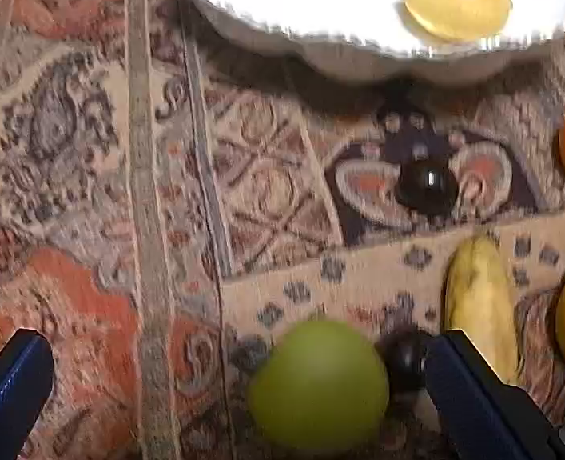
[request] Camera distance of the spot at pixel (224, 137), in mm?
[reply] 243 mm
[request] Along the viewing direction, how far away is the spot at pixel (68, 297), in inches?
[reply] 8.1 in
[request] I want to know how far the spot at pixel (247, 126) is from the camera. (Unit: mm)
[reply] 245 mm
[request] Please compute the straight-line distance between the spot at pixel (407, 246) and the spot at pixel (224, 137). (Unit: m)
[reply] 0.104 m
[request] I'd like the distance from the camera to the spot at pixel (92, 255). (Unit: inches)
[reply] 8.5 in
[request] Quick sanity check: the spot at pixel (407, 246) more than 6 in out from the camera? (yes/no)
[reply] yes
